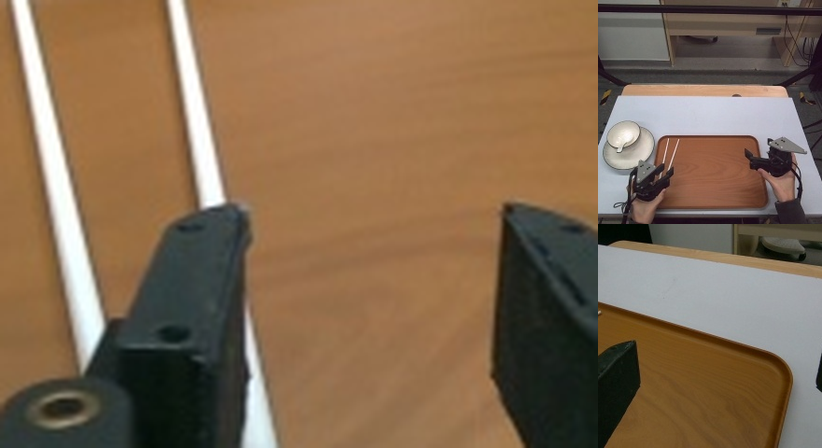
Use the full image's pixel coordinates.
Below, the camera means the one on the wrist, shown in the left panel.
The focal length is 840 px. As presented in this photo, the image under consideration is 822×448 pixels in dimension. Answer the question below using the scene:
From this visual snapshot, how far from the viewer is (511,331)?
99 millimetres

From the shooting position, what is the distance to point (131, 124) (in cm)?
18.8

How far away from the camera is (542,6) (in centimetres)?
24.6

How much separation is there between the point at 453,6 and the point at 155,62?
0.294 ft

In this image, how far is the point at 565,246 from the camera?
91 millimetres

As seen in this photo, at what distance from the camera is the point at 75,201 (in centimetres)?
16.7

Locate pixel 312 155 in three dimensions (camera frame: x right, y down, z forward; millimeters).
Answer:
(3, -16, 190)

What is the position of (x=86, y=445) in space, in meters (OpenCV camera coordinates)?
(-0.016, 0.017, 0.064)

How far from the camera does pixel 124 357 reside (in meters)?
0.07

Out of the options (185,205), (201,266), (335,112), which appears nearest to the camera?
(201,266)

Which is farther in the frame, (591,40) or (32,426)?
(591,40)

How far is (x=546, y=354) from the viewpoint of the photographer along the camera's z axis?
0.288ft

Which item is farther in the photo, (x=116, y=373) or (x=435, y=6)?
(x=435, y=6)

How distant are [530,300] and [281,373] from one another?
0.07m

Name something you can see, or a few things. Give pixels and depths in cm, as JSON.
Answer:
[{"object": "chopsticks", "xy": [193, 97], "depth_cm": 19.4}]

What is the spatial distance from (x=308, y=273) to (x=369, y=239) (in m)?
0.02

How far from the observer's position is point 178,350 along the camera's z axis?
0.238 ft

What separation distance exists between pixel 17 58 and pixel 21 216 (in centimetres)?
4.9
